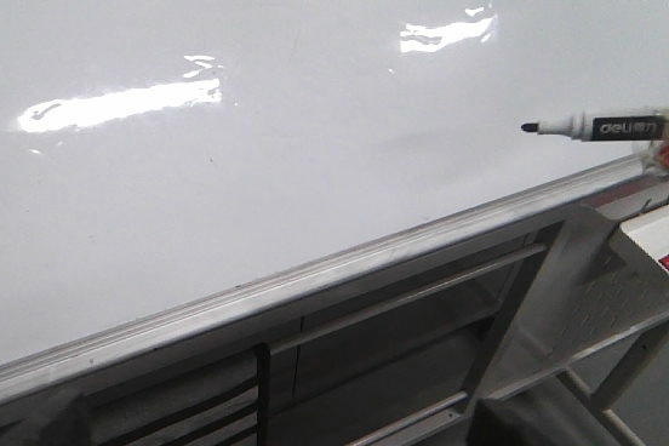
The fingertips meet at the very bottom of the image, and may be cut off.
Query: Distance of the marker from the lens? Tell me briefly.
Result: The marker lies at roughly 26.7 cm from the camera.
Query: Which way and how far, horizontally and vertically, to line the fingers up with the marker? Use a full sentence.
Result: Aiming the tool tip at the marker without moving forward requires 16.4 cm to the right and 3.7 cm up.
